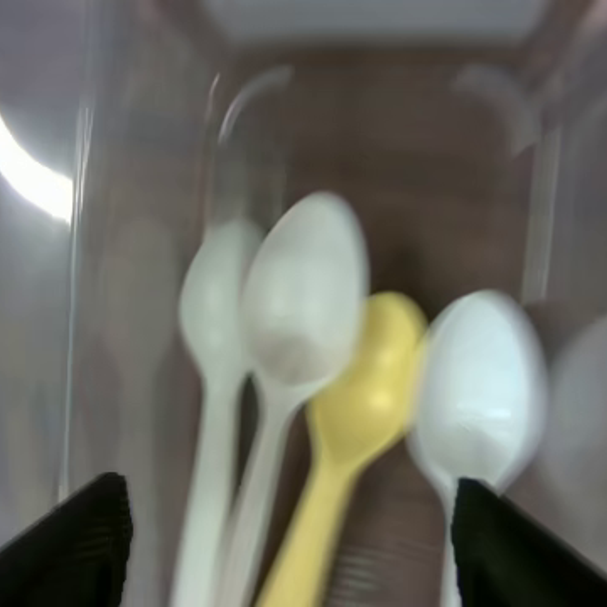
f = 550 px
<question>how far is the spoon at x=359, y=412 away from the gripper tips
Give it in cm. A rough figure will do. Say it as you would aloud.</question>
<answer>seven centimetres</answer>
